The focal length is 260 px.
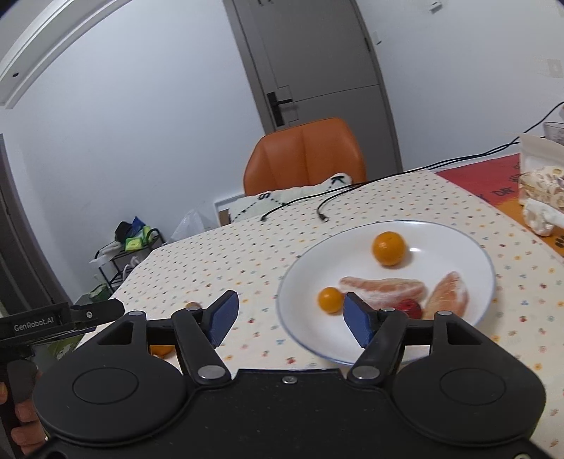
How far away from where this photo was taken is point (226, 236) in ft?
1.767

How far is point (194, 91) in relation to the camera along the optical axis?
149.1cm

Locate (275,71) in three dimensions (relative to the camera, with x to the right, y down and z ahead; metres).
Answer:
(-0.099, -1.045, 1.466)

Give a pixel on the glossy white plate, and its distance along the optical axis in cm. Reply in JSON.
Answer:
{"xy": [469, 243], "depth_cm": 22.1}

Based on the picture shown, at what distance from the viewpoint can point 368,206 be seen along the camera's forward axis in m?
0.453

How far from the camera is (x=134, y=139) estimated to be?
62.13 inches

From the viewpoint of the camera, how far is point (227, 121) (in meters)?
1.594

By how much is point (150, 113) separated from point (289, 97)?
972mm

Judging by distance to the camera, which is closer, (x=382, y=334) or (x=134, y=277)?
(x=382, y=334)

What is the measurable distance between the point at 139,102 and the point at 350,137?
1.551 m

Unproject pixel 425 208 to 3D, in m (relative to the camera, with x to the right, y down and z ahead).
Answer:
(0.222, -0.042, 0.394)

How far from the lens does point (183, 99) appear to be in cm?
150.7

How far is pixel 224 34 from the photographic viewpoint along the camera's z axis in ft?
4.384

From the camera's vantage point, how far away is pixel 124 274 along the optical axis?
1624 mm

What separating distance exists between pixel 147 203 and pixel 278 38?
1493 mm

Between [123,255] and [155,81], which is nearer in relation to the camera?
[155,81]

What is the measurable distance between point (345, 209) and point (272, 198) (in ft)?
1.539

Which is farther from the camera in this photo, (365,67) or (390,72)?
(365,67)
